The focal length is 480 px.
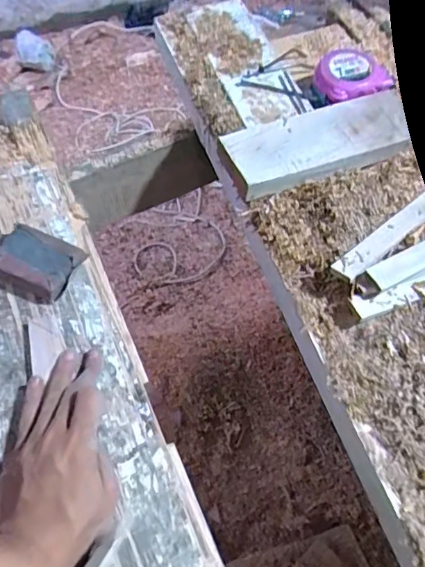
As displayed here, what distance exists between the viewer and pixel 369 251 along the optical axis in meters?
0.44

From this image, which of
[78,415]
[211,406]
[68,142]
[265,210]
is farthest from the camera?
[68,142]

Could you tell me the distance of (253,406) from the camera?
0.82m

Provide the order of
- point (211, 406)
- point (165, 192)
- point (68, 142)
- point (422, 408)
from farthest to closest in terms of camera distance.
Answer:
point (68, 142) → point (211, 406) → point (165, 192) → point (422, 408)

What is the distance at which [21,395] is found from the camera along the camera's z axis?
0.38 m

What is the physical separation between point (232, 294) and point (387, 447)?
68.8 centimetres

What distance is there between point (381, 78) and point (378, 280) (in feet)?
0.94

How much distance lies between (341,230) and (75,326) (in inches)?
10.49

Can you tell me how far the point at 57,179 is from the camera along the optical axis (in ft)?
1.70

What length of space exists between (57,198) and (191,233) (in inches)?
27.83

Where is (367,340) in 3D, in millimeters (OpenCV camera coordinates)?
(133, 50, 415)

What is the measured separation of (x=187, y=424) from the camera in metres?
0.80

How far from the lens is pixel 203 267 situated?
1131 millimetres

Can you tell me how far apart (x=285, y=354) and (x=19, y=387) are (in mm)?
563

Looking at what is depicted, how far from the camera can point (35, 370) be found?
38.2 cm

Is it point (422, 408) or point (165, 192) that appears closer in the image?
point (422, 408)

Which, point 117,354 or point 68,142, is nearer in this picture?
point 117,354

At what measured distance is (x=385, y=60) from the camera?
63.9 centimetres

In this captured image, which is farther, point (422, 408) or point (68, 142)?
point (68, 142)

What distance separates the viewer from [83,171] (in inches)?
23.80

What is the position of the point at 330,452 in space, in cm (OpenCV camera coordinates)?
(18.7, 26.7, 75.5)

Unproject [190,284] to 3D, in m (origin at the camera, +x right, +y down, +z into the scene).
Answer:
(-0.050, 0.003, 1.086)

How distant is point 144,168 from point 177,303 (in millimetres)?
431
